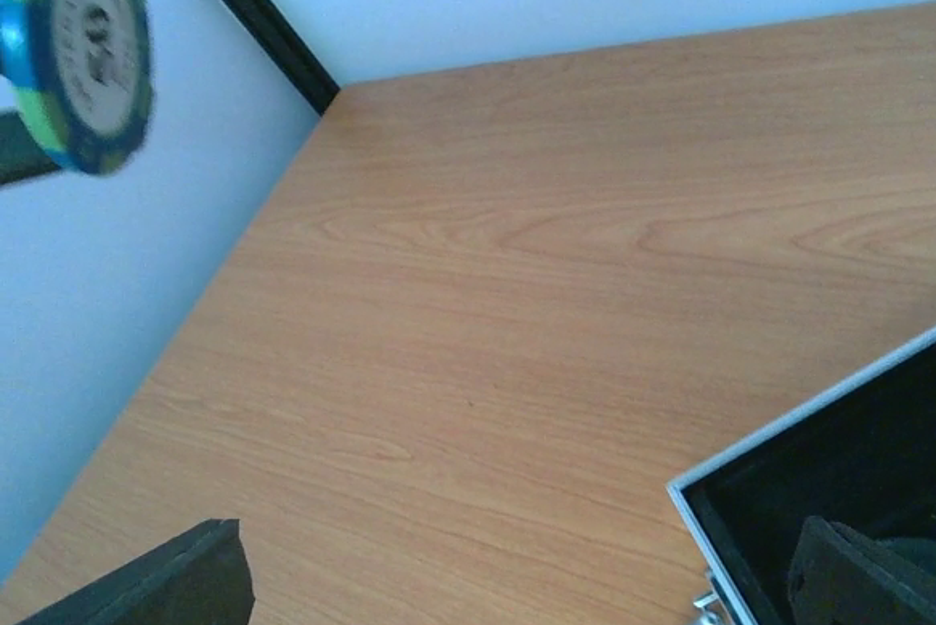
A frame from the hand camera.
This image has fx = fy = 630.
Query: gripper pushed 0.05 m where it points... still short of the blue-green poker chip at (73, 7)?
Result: no
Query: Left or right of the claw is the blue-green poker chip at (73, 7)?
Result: The answer is left.
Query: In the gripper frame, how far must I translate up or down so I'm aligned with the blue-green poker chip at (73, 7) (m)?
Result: Estimate: 0.075 m up.
